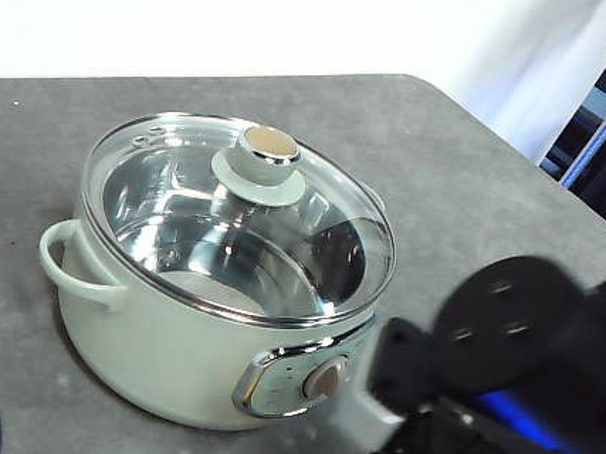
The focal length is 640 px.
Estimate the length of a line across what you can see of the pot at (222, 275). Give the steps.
Real size: about 21.6 cm
Edges: (139, 405), (293, 140)
Apparent size = sqrt((293 - 139)^2 + (405 - 140)^2) = 306 px
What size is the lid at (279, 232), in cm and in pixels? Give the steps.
Real size: about 23.5 cm
Edges: (85, 168), (392, 270)
Apparent size = sqrt((392 - 85)^2 + (270 - 168)^2) = 324 px
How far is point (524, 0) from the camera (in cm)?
118.9
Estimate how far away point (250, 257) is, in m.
0.577
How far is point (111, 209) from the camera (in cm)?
47.3
